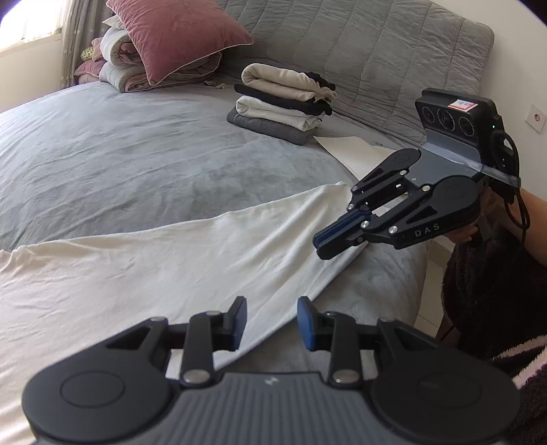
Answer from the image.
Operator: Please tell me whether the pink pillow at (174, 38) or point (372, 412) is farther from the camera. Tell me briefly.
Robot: The pink pillow at (174, 38), by depth.
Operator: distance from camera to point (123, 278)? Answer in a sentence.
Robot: Point (123, 278) sits about 18.5 cm away.
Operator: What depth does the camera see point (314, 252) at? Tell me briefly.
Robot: 26.2 cm.
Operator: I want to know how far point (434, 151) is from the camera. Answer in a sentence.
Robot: Point (434, 151) sits about 20.2 cm away.
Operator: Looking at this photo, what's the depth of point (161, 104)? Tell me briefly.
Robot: Looks like 61.0 cm.
